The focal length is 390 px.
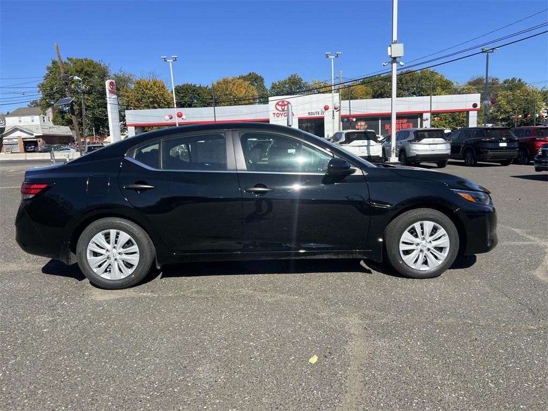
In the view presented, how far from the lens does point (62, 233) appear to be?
3795 millimetres

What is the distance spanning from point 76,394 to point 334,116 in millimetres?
39517

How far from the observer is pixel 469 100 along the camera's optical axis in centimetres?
4194

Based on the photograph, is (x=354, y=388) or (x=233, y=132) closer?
(x=354, y=388)

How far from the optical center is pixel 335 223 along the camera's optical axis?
12.5 ft

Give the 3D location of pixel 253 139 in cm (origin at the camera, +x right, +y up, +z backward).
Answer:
(-20, 67, -393)

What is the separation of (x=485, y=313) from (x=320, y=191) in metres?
1.76

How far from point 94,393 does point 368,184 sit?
284 centimetres

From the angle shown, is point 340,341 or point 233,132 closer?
point 340,341

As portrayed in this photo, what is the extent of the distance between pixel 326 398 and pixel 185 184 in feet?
7.61

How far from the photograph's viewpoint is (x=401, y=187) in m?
3.84

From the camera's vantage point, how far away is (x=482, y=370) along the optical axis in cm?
247

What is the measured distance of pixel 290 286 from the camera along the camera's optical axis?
3904mm

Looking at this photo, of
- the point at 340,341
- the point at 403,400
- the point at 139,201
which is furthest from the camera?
the point at 139,201

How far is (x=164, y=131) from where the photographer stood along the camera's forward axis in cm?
402

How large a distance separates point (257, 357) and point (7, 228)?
615 cm

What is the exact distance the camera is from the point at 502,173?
13344 millimetres

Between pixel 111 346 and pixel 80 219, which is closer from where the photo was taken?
pixel 111 346

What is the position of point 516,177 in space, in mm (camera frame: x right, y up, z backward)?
(7577, 860, -12078)

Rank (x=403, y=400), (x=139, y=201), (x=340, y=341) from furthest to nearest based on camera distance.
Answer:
(x=139, y=201)
(x=340, y=341)
(x=403, y=400)

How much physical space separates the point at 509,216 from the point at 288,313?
212 inches

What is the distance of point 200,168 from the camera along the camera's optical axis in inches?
152

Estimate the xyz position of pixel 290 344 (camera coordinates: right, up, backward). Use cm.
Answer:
(12, -101, -282)
